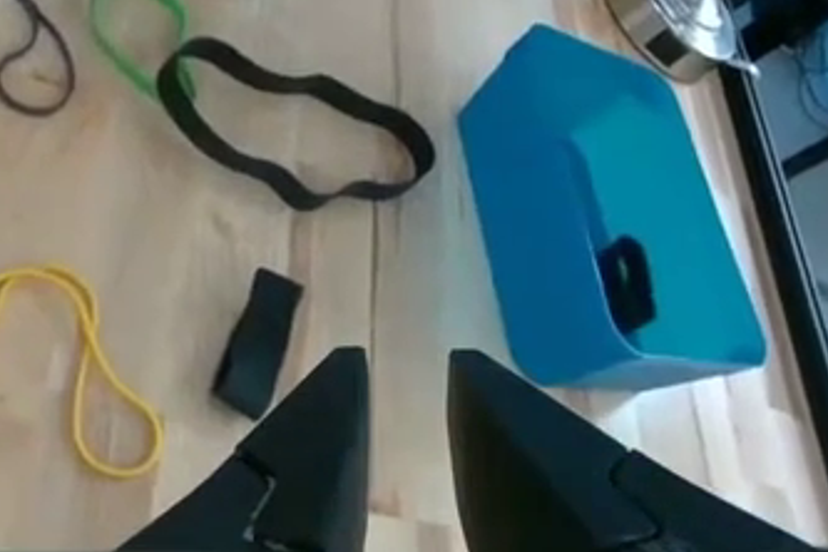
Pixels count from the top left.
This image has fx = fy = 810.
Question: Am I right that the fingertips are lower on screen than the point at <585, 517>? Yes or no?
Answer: no

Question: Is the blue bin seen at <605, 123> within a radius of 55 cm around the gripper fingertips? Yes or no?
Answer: yes

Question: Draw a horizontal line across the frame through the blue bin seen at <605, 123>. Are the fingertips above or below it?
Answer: below

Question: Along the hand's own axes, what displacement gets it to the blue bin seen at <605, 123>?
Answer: right: 14.9 cm; down: 4.5 cm; forward: 40.5 cm

